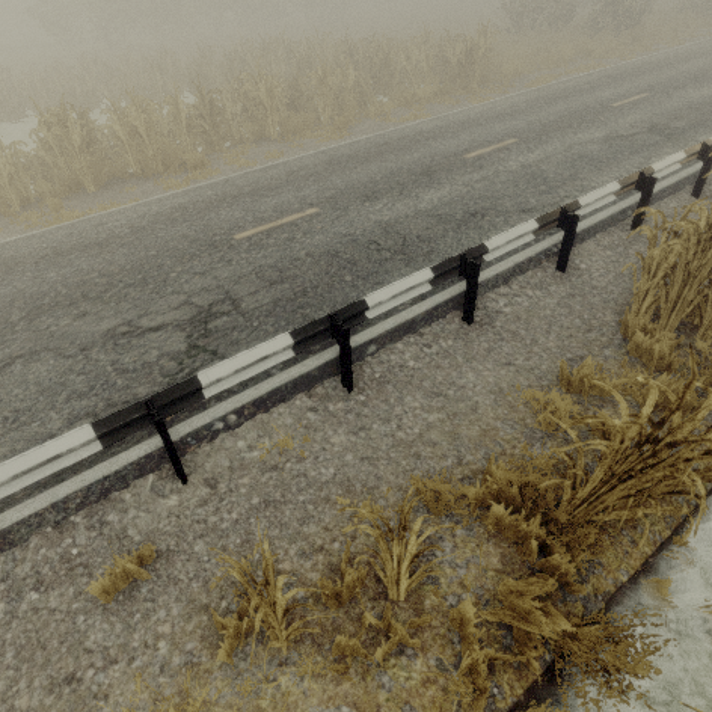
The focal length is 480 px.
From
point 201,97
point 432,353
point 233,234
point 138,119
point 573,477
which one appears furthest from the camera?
point 201,97

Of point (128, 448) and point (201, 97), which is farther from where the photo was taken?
point (201, 97)

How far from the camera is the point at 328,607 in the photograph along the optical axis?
11.9ft

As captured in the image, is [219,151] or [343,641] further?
[219,151]

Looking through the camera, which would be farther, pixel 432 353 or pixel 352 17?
pixel 352 17

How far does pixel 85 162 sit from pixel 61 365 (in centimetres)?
774

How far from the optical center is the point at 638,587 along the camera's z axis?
157 inches

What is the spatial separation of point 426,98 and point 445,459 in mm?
15338

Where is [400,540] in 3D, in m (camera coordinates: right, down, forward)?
(0.28, 1.21, 3.15)

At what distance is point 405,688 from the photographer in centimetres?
323

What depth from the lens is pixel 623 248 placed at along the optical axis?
7968mm

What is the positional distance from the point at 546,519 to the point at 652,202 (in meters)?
7.43

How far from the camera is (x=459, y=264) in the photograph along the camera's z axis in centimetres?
612

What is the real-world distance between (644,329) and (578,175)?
5.27m

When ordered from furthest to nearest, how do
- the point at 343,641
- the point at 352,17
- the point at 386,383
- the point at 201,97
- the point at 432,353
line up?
the point at 352,17 > the point at 201,97 > the point at 432,353 > the point at 386,383 > the point at 343,641

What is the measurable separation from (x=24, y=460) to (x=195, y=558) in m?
1.60

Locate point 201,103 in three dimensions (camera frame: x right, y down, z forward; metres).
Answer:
(-4.40, -7.13, 13.55)

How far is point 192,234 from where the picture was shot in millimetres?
8595

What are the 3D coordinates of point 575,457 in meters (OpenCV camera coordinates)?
(2.07, 0.97, 4.71)

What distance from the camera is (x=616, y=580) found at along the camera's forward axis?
394cm

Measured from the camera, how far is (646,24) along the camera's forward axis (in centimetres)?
2568

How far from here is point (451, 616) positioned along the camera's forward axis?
11.5 feet

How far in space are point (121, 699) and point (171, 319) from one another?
14.6 ft
